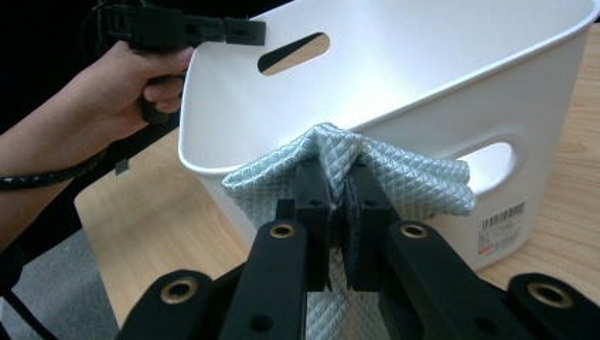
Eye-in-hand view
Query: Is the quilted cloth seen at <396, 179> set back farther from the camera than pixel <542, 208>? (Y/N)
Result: N
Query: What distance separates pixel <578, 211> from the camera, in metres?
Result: 0.208 metres
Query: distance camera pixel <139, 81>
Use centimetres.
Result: 26.9 centimetres
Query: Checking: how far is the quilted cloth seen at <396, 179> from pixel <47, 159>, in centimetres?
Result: 30.7 centimetres
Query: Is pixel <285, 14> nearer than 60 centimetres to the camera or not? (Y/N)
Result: Y
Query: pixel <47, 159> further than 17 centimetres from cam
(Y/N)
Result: Y
